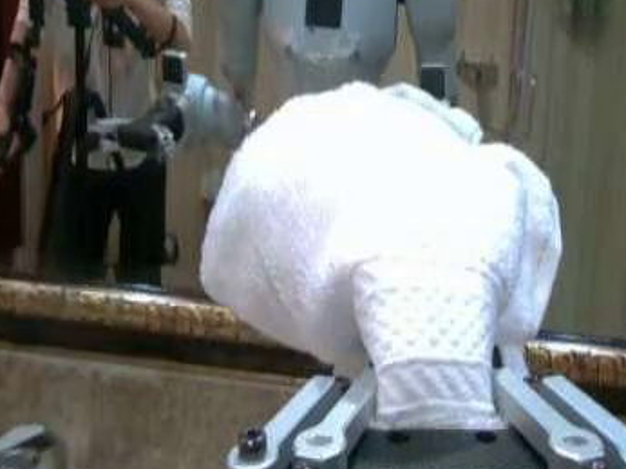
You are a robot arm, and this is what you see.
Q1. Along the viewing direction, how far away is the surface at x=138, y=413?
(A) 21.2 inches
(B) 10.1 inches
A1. (A)

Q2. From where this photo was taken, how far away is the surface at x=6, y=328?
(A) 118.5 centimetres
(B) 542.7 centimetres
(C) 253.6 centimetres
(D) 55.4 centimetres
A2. (D)

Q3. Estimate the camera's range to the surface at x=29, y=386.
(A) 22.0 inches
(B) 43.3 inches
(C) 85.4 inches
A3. (A)

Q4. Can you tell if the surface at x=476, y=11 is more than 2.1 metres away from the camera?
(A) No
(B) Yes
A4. (B)

